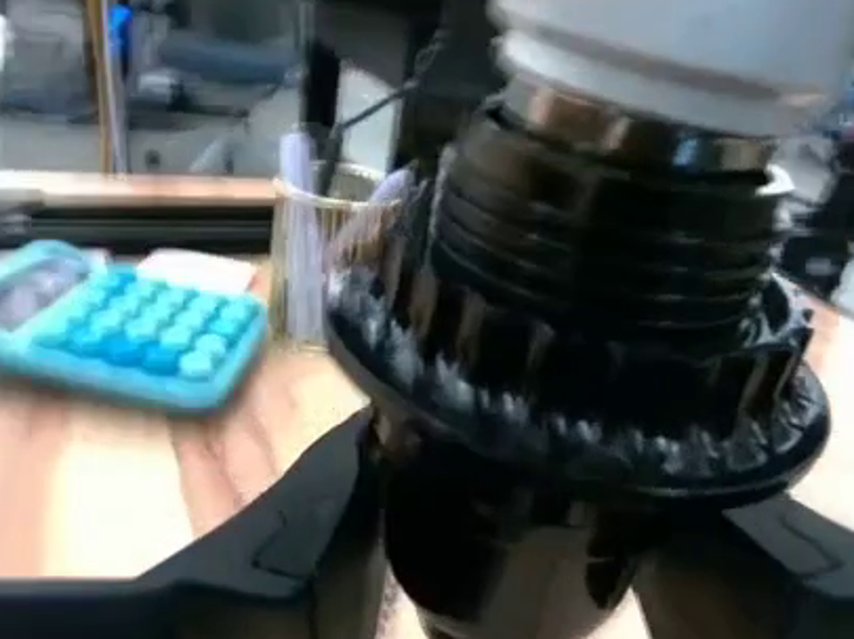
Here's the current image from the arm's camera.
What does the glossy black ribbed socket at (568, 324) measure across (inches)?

Approx. 1.9 inches

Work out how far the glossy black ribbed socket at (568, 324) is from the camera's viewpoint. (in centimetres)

Approx. 6.9 centimetres

